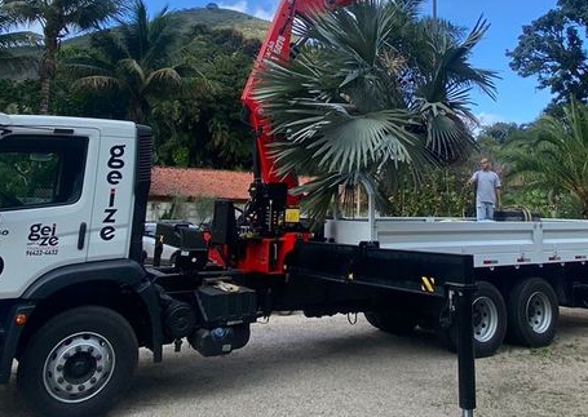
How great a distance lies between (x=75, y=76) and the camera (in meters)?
29.5

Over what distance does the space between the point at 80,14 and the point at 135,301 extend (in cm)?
2149

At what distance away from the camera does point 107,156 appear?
6.48 metres

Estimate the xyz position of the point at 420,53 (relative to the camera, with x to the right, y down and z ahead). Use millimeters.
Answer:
(1717, -2107, 8293)

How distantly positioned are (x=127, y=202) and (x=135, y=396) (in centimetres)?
205

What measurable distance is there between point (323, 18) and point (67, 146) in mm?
3893

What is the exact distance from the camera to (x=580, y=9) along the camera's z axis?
86.0ft

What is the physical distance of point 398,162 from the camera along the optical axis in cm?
747

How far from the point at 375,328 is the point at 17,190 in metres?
6.42

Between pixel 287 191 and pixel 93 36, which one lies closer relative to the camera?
pixel 287 191

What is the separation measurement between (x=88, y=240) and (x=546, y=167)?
41.0 ft

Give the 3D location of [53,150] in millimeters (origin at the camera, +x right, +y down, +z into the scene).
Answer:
(-2260, -571, 6330)

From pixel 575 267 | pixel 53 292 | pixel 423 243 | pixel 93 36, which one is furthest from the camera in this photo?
pixel 93 36

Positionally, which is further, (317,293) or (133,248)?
(317,293)

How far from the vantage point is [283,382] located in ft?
24.1

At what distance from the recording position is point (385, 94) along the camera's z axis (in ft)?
26.8

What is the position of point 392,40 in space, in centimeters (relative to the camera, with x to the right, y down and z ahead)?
(135, -231, 844)

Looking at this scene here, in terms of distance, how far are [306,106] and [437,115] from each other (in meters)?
1.70

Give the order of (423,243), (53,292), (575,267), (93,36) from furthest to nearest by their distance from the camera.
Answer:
1. (93,36)
2. (575,267)
3. (423,243)
4. (53,292)

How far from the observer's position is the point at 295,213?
833cm

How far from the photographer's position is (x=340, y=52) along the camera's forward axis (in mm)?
8160

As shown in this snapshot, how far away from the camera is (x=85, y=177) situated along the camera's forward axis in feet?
20.9

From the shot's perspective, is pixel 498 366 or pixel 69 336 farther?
pixel 498 366
